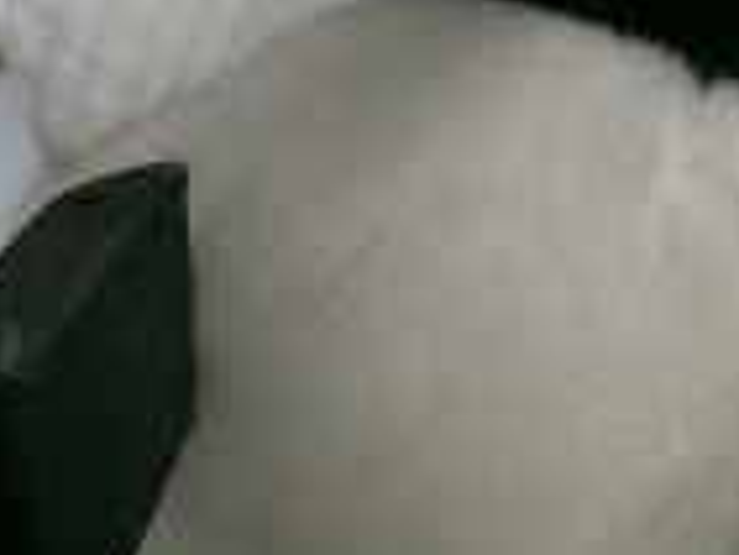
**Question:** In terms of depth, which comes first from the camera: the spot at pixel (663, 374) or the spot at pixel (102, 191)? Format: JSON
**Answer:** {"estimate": "spot at pixel (102, 191)"}

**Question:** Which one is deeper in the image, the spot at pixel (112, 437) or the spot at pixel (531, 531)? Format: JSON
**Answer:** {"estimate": "spot at pixel (531, 531)"}

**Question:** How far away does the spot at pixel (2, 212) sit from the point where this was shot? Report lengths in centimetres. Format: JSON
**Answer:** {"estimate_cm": 24.8}

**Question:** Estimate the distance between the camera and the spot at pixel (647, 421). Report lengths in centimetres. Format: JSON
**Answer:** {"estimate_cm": 12.3}

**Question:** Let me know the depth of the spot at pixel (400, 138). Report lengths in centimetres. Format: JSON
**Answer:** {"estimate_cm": 12.8}

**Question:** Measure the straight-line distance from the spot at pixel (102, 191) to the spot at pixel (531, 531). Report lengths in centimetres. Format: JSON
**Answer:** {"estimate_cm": 6.1}

